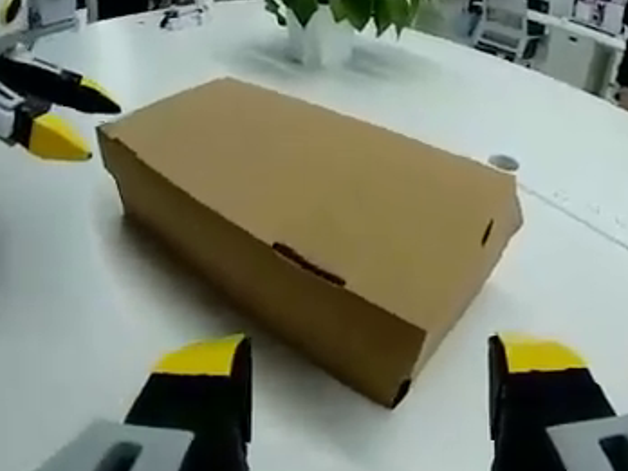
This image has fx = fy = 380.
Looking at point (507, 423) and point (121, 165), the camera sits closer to point (507, 423).
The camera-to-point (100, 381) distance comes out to 20.8 cm.
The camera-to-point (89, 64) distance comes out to 75.1 cm.
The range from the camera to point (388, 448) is 18.7 cm.
